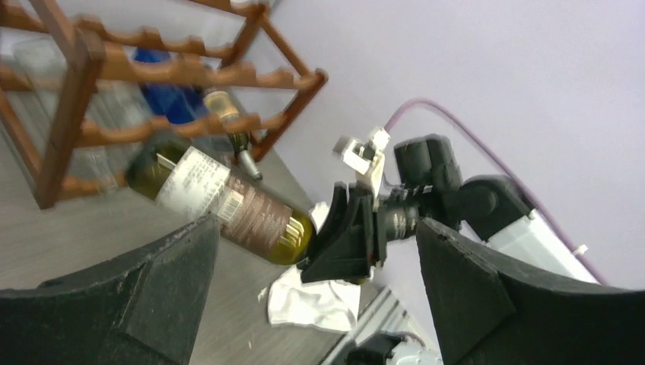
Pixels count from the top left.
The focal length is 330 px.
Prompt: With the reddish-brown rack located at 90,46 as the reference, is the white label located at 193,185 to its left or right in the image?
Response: Right.

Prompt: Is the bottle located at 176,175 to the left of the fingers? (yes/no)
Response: Yes.

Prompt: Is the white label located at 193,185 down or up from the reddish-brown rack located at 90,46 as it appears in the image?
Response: Down.

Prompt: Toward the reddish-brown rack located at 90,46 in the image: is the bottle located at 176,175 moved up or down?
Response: Up.

